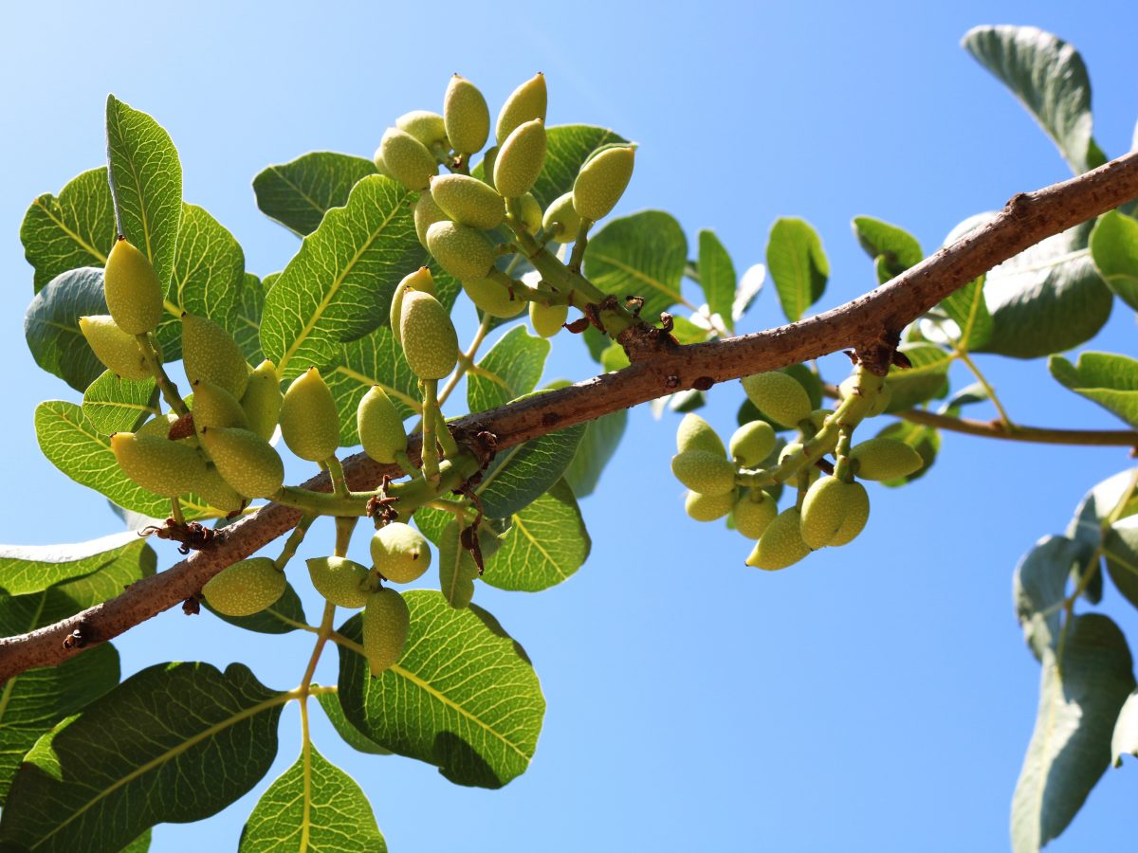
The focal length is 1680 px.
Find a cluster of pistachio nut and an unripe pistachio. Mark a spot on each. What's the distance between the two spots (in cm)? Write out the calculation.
Cluster of pistachio nut: at (495, 192), depth: about 39.5 cm
Unripe pistachio: at (157, 462), depth: about 34.5 cm
Difference in the image plane: about 9.2 cm
Depth difference = 39.5 - 34.5 = 5.0 cm
Distance = sqrt(difference in the image plane^2 + depth difference^2) = sqrt(9.2^2 + 5.0^2) = 10.5 cm
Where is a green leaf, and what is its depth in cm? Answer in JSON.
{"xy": [449, 694], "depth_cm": 45.0}
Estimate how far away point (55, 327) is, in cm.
41.0
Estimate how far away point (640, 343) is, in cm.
39.3
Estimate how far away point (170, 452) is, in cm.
34.6
